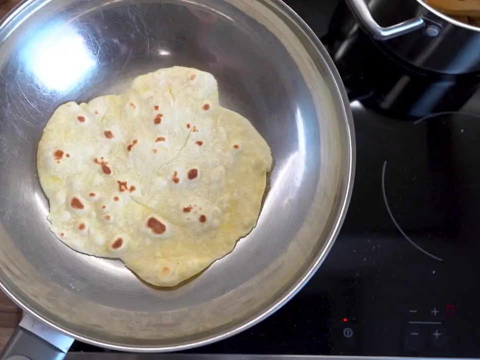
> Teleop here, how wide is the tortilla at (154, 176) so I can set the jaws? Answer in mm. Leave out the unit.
175
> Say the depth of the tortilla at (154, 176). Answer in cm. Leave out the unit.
47.0
